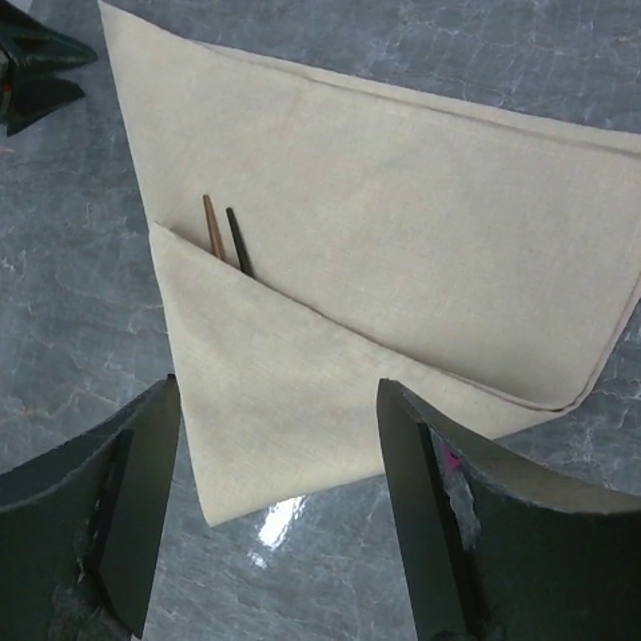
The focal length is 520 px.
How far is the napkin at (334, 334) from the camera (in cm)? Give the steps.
True size ≈ 28.9 cm
Edges: (295, 496), (396, 85)
Apparent size = √((396 − 295)² + (496 − 85)²) = 423 px
Distance from the camera = focal length × true size / apparent size = 520 × 28.9 / 423 = 35.5 cm
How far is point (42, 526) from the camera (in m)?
0.066
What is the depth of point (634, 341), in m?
0.289
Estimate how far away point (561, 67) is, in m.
0.321
